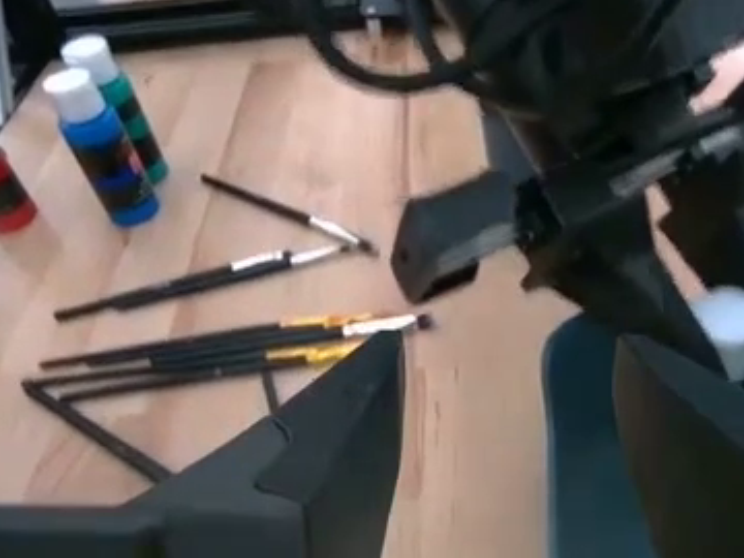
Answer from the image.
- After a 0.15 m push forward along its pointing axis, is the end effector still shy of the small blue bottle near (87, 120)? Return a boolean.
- true
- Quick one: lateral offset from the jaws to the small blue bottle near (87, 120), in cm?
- 23.1 cm to the left
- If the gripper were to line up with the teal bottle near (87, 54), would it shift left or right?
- left
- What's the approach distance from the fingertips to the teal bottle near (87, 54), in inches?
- ~13.1 in
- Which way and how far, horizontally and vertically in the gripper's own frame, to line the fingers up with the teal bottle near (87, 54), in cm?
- 23.6 cm to the left and 4.9 cm up
